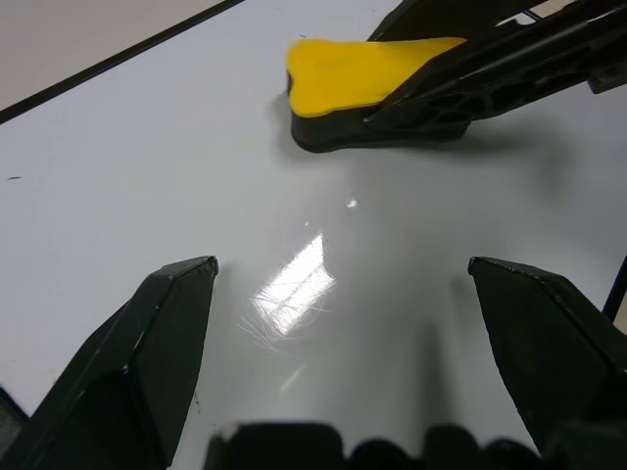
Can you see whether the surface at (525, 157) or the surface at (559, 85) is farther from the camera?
The surface at (525, 157) is the farther one.
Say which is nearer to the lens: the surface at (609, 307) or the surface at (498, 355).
The surface at (498, 355) is closest.
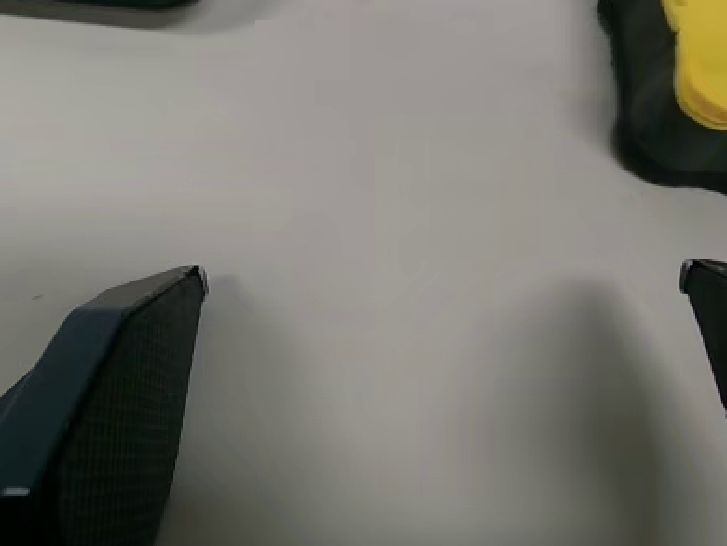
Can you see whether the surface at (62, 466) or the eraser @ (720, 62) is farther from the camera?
The eraser @ (720, 62) is the farther one.
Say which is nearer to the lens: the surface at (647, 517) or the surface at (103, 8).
The surface at (647, 517) is closest.
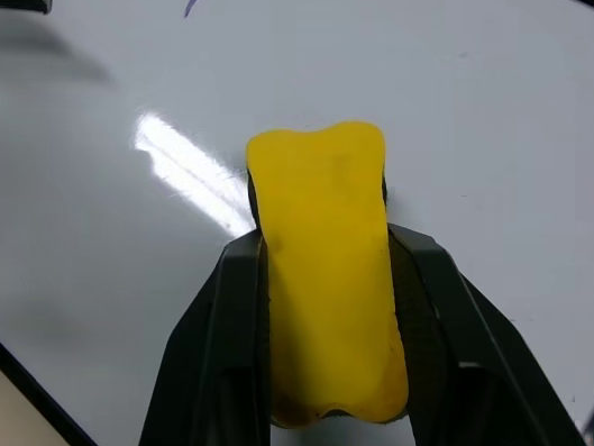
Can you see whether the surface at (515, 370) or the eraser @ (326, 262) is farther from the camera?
The eraser @ (326, 262) is the farther one.
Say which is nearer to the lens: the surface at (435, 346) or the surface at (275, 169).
The surface at (435, 346) is closest.
